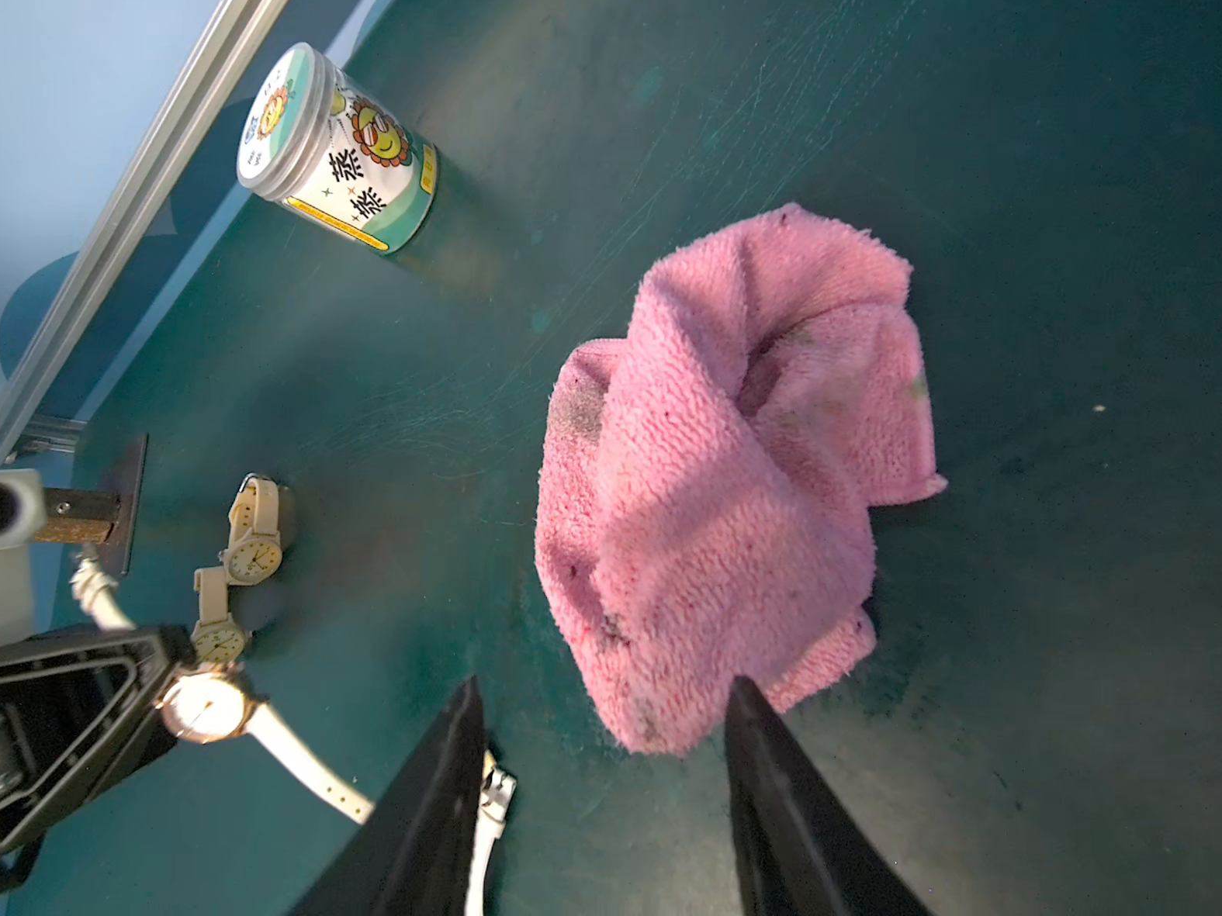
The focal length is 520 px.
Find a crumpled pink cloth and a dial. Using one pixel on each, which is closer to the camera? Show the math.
Crumpled pink cloth: at (726, 486), depth ≈ 11.7 cm
Dial: at (202, 707), depth ≈ 19.2 cm
Comparison: 11.7 < 19.2
Closer to the camera: crumpled pink cloth
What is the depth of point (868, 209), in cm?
18.3
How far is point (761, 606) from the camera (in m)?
0.116
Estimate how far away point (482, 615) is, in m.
0.244
